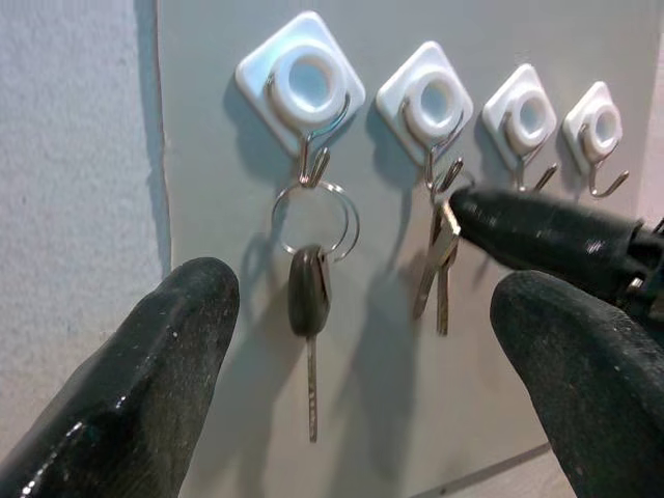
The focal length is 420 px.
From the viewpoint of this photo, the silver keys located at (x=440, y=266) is 18.8 centimeters away.
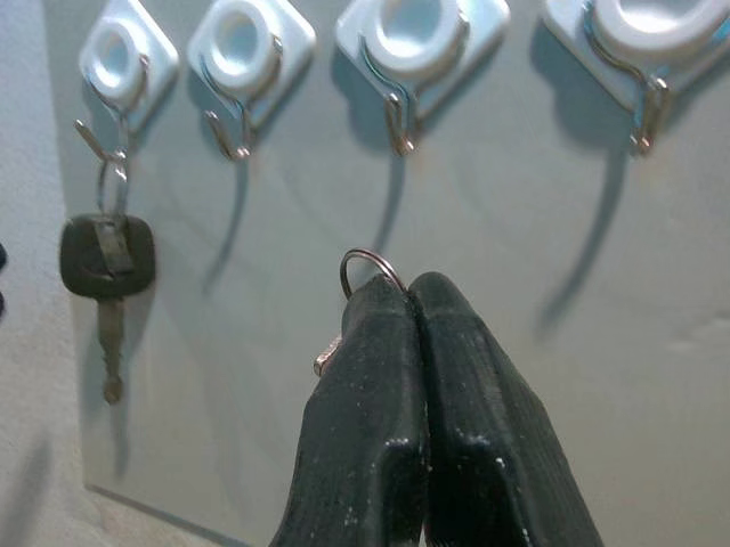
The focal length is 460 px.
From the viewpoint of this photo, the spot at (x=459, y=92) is 13.7 centimeters away.
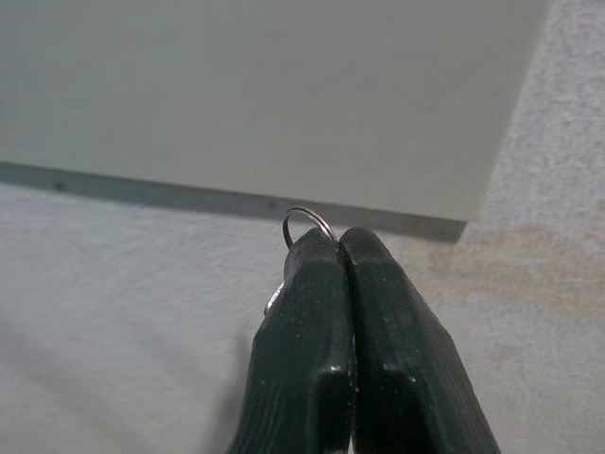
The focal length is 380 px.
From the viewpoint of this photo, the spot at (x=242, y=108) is 11.6 centimeters away.
